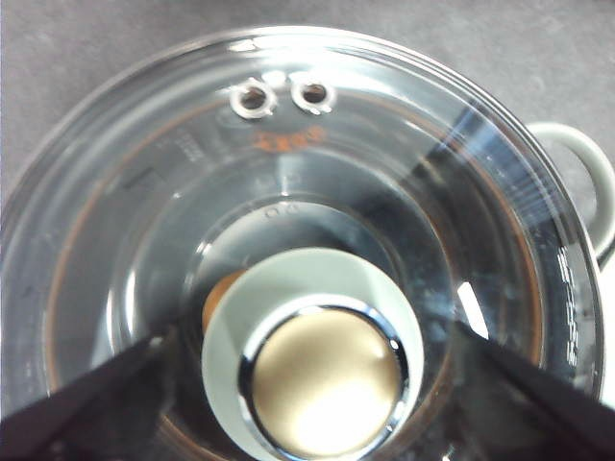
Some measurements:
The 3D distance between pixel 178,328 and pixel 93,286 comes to 0.072 m.
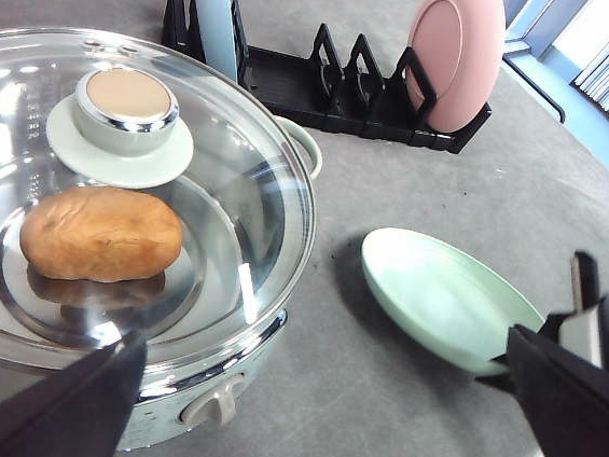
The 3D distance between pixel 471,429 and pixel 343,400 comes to 0.124 m.
